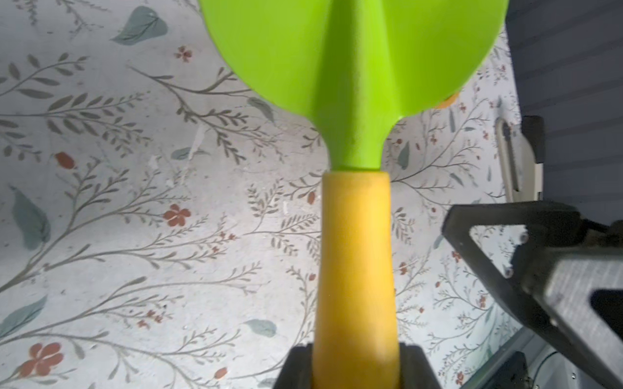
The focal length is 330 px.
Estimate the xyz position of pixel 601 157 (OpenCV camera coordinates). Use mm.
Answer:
(469, -55, 477)

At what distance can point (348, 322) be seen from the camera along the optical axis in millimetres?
69

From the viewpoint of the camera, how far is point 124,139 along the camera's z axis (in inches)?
8.09

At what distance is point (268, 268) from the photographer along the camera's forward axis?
9.76 inches

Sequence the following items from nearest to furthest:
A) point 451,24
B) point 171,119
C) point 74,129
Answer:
1. point 451,24
2. point 74,129
3. point 171,119

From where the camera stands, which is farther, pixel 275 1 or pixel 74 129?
pixel 74 129

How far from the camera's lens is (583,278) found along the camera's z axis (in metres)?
0.101

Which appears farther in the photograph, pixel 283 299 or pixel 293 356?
pixel 283 299

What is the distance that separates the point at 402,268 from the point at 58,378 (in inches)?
10.13

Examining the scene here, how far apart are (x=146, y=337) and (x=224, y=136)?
123 millimetres

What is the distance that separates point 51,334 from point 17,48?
0.136 m

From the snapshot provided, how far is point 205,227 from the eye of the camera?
22.6cm

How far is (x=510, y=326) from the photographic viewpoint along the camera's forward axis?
428 mm

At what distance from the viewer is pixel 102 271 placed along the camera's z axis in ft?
0.642

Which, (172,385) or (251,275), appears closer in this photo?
(172,385)

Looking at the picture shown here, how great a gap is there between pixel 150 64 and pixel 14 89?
0.064m

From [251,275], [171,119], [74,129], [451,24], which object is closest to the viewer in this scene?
[451,24]

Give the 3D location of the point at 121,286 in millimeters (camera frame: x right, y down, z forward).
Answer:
(-103, 47, 200)

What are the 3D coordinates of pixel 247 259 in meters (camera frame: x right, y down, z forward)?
(-0.043, 0.042, 0.239)

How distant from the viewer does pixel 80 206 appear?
193 millimetres

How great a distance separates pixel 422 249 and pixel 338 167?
0.965ft

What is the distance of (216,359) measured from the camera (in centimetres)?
22.3

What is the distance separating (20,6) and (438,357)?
411 mm
